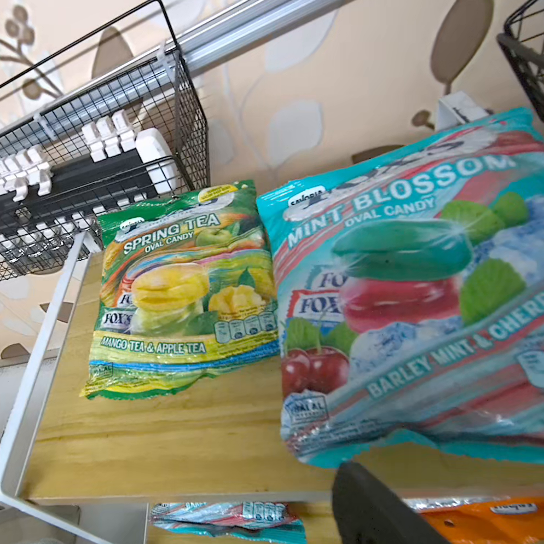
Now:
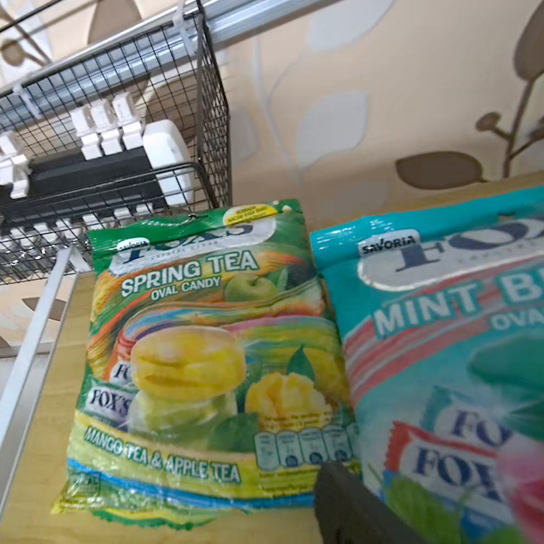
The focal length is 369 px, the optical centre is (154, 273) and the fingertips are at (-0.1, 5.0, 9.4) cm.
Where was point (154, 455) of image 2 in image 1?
[148, 344]
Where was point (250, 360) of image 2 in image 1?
[213, 280]
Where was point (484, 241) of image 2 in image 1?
[353, 182]
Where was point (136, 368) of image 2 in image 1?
[135, 294]
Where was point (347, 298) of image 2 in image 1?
[276, 232]
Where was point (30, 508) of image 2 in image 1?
[63, 407]
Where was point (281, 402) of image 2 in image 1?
[232, 303]
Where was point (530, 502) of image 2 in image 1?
[351, 307]
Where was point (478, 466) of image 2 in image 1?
[330, 298]
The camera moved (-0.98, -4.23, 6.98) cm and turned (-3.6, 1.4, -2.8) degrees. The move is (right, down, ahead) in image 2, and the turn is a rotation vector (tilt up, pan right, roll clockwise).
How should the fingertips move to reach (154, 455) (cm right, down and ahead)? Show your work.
Same point in image 1: (148, 344)
Lens distortion: small
With the camera's turn undone = (148, 344) rotated by (3.6, -1.4, 2.8) degrees = (136, 320)
Disparity in y = 320 − 455 = -135 px
Pixels from centre = 320 − 273 = 47 px
Depth = (focal length × move down − pixels from centre × move ahead) / disparity = (369 × (-4.23) − 47 × 6.98) / (-135) = (-1560.87 − 328.06) / (-135) = -1888.93 / (-135) = 14.0 cm
Right of the camera ≈ 0.0 cm
Down from the camera ≈ 6.5 cm
From the fingertips = (right, down, depth) − fingertips = (0.0, 6.5, 14.0) − (-0.1, 5.0, 9.4) = (0.1, 1.5, 4.6) cm
Would the fingertips close on that exact spot? no
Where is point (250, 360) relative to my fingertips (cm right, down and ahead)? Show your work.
Same point in image 1: (213, 280)
Lens distortion: small
With the camera's turn undone = (213, 280) rotated by (3.6, -1.4, 2.8) degrees = (204, 259)
Disparity in y = 259 − 360 = -101 px
Pixels from centre = 259 − 273 = -14 px
Depth = (focal length × move down − pixels from centre × move ahead) / disparity = (369 × (-4.23) − (-14) × 6.98) / (-101) = (-1560.87 − (-97.72)) / (-101) = -1463.15 / (-101) = 14.5 cm
Right of the camera ≈ 3.8 cm
Down from the camera ≈ 3.2 cm
From the fingertips = (right, down, depth) − fingertips = (3.8, 3.2, 14.5) − (-0.1, 5.0, 9.4) = (3.9, -1.8, 5.1) cm
Would the fingertips close on that exact spot? no
